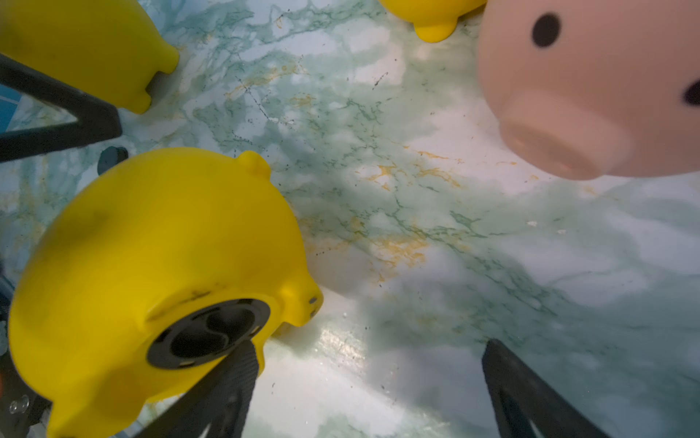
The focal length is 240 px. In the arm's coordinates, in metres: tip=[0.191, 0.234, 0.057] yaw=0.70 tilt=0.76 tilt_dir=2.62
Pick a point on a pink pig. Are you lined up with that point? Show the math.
Pink pig: pixel (589, 70)
Spot straight below the gripper: (389, 330)
Error right in the image ≈ 0.072 m
Error up in the image ≈ 0.079 m
Image right, in the arm's axes = (cos(yaw), sin(yaw)) = (cos(0.70), sin(0.70)) = (0.765, 0.644)
Image up, in the arm's axes = (-sin(yaw), cos(yaw)) = (-0.644, 0.765)
Move = error right * image right + error up * image up = 0.072 * (0.765, 0.644) + 0.079 * (-0.644, 0.765) = (0.004, 0.107) m
New position = tip + move = (0.191, 0.234) + (0.004, 0.107) = (0.195, 0.341) m
Distance to move = sqrt(0.004^2 + 0.107^2) = 0.107 m
Lined up (within 0.02 m)? 0.107 >= 0.02, so no
